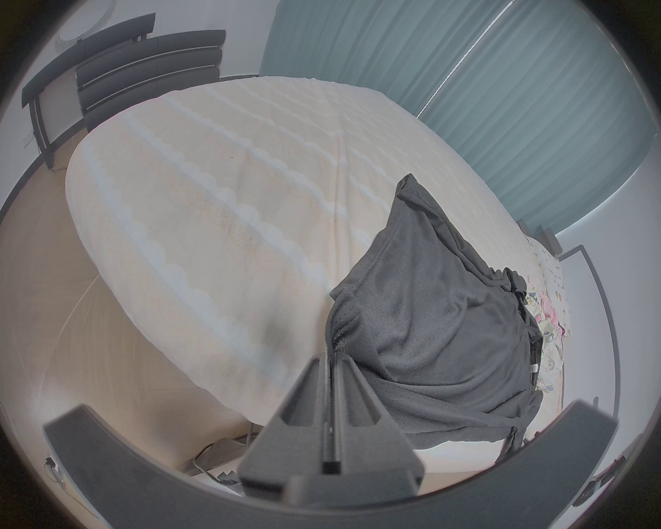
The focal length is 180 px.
pixel <338, 324> or pixel <273, 145> farther away: Pixel <273, 145>
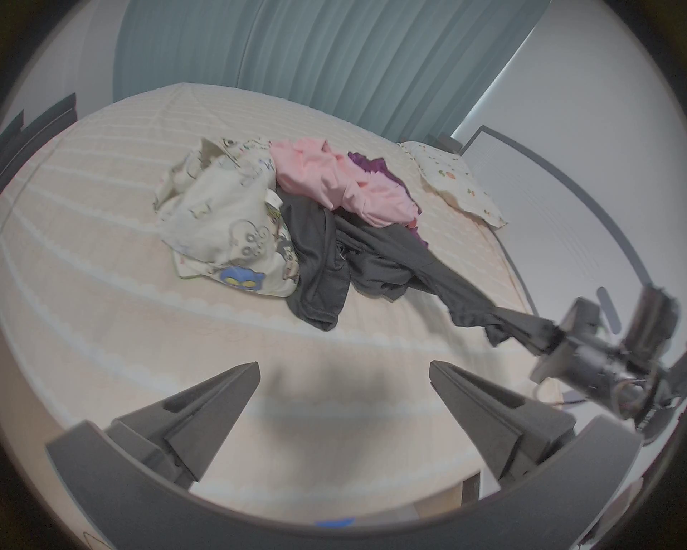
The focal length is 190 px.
pixel <373, 220> or pixel <428, 260> farther away: Pixel <373, 220>
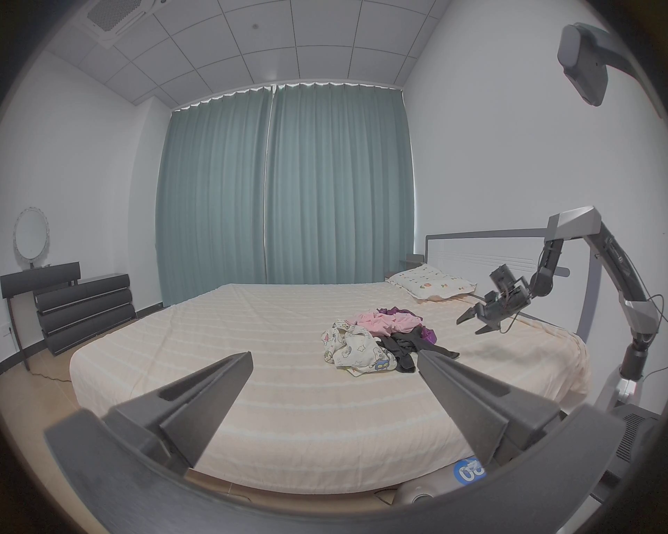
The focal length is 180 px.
pixel <483, 337> or pixel <426, 122> farther away: Pixel <426, 122>
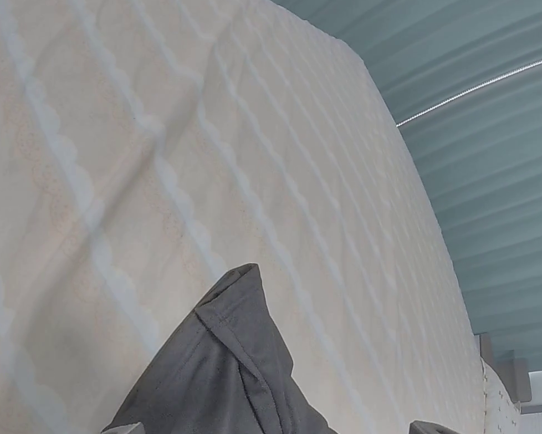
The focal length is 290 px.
pixel <454, 281> or pixel <122, 192> farther away: Pixel <454, 281>
